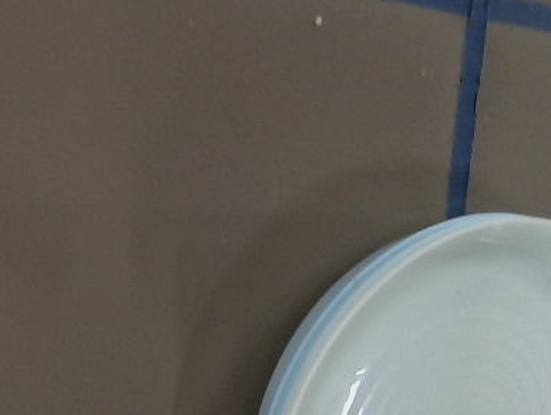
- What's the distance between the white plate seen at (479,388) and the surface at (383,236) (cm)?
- approx. 7.3 cm
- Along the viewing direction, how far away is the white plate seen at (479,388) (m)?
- approx. 0.267 m
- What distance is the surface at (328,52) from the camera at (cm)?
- approx. 23.2 cm
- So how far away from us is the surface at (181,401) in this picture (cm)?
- approx. 22.1 cm
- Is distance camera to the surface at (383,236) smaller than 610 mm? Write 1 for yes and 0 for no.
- 1
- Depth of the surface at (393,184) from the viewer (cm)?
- approx. 25.1 cm
